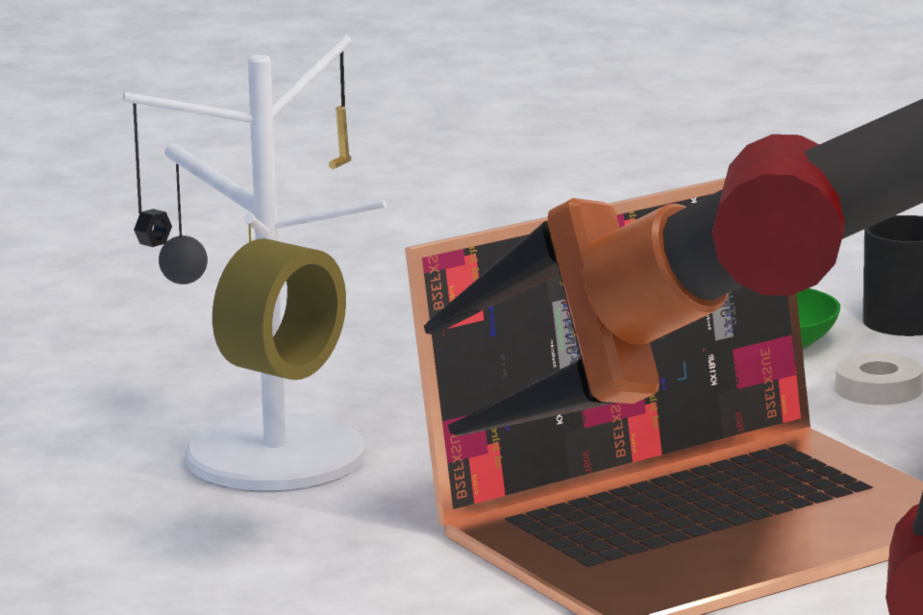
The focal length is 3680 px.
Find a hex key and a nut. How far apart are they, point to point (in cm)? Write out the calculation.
Hex key: at (341, 139), depth: about 290.8 cm
Nut: at (146, 228), depth: about 281.0 cm
Offset across the image: about 16.3 cm
Depth offset = 290.8 - 281.0 = 9.8 cm
Total distance = sqrt(offset across the image^2 + depth offset^2) = sqrt(16.3^2 + 9.8^2) = 19.0 cm
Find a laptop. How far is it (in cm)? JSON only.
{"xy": [652, 469], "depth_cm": 284.9}
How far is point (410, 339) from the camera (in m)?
3.178
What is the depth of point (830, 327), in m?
3.115
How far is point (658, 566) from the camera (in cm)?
267.1
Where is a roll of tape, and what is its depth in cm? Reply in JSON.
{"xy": [879, 379], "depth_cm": 300.7}
